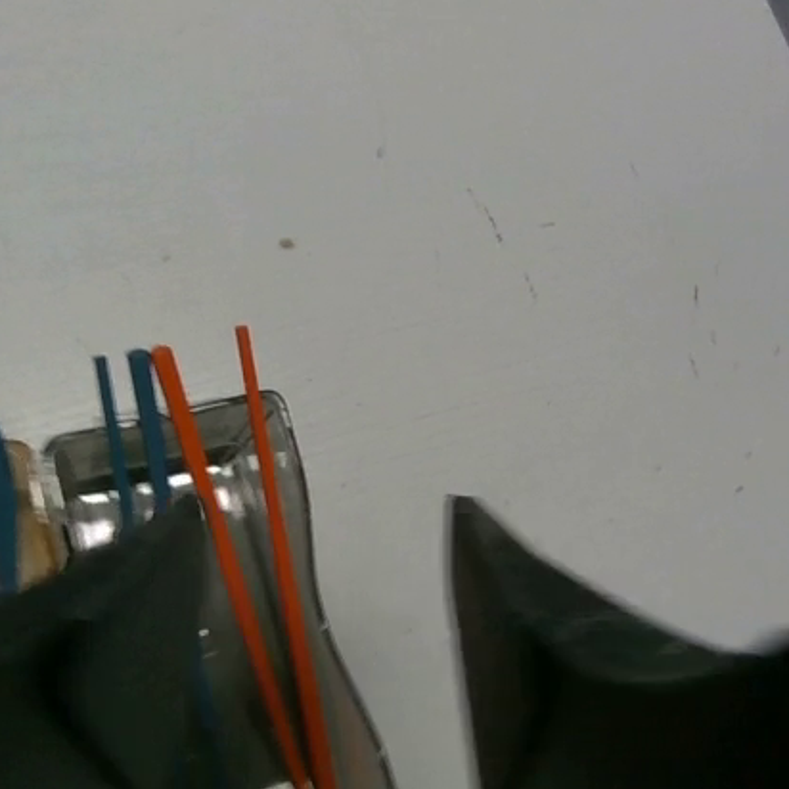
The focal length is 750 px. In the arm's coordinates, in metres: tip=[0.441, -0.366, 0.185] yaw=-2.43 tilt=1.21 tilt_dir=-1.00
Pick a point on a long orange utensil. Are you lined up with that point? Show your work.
Long orange utensil: pixel (163, 359)
Going straight down, the gripper lands at: (199, 585)
Error right in the picture ≈ -0.026 m
Error up in the picture ≈ 0.065 m
Picture right, in the arm's axes = (cos(yaw), sin(yaw)) = (cos(-2.43), sin(-2.43)) = (-0.757, -0.653)
Picture up, in the arm's axes = (-sin(yaw), cos(yaw)) = (0.653, -0.757)
Move = error right × picture right + error up × picture up = -0.026 × (-0.757, -0.653) + 0.065 × (0.653, -0.757) = (0.062, -0.032) m
New position = tip + move = (0.441, -0.366) + (0.062, -0.032) = (0.503, -0.398) m
Distance to move = √(0.062² + (-0.032)²) = 0.070 m
Lined up (within 0.02 m)? 0.070 ≥ 0.02, so no
